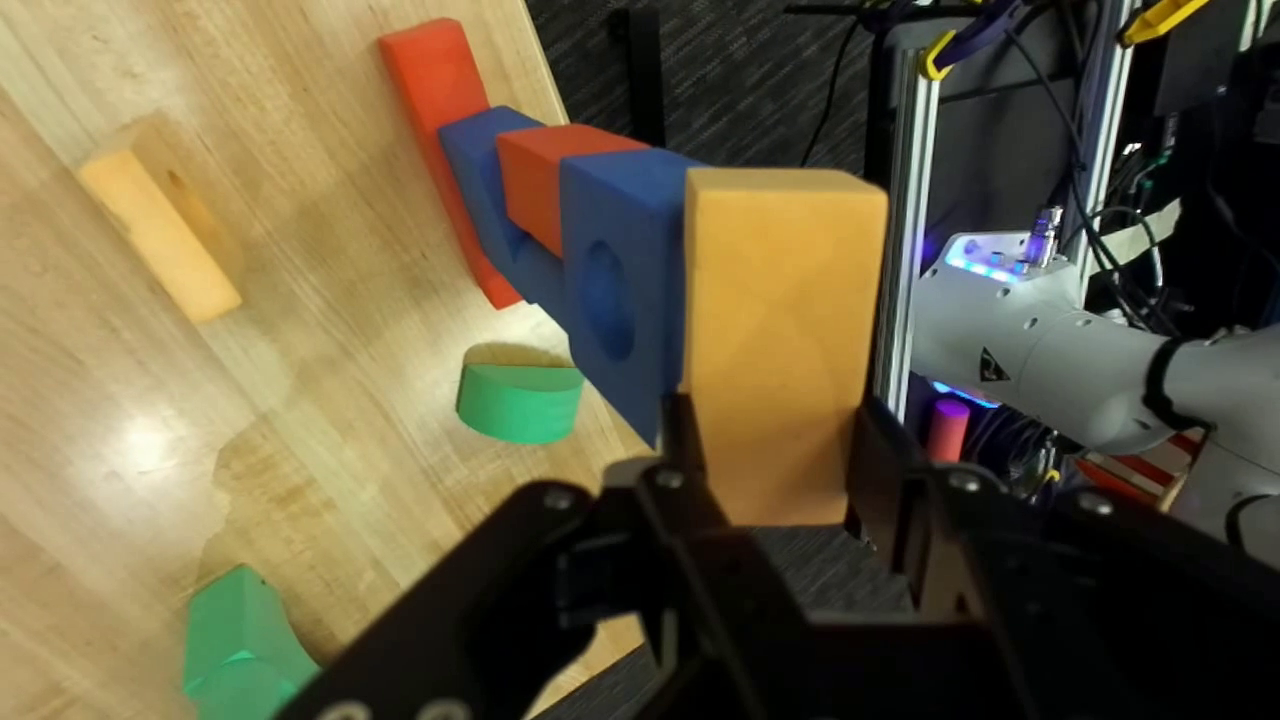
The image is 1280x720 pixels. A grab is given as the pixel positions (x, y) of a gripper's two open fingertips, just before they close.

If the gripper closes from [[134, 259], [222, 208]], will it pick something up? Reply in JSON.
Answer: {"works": true}

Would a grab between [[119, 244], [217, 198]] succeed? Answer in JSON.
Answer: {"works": true}

